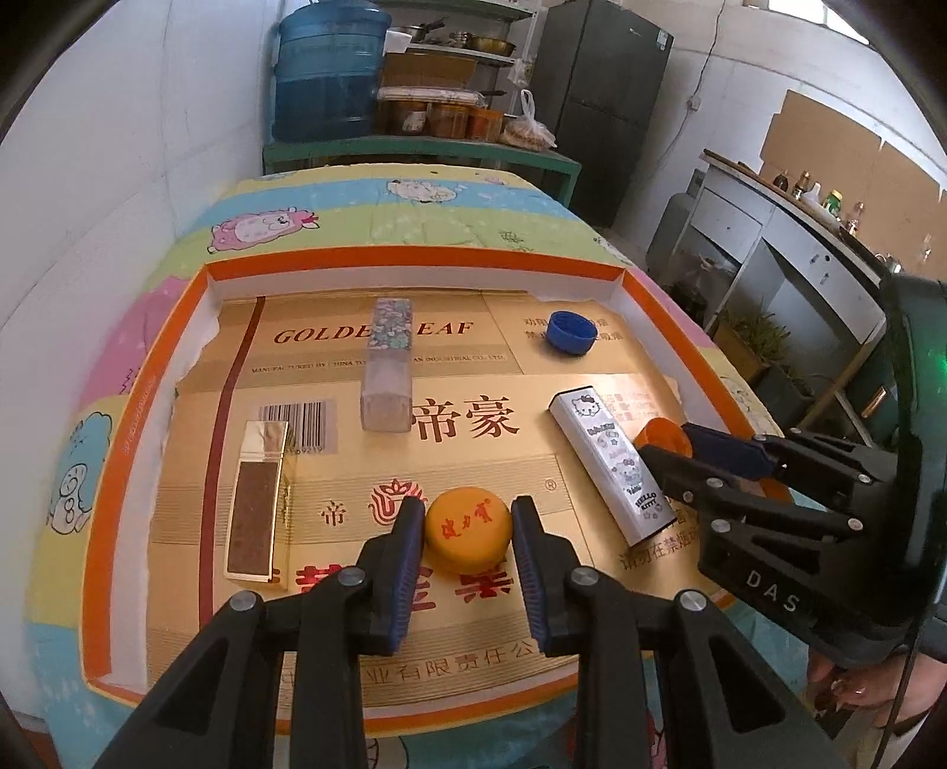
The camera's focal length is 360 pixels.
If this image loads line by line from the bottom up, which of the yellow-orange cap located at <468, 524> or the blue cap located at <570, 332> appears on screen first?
The yellow-orange cap.
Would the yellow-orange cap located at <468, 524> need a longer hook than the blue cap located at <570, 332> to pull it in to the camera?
No.
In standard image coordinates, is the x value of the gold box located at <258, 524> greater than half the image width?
No.
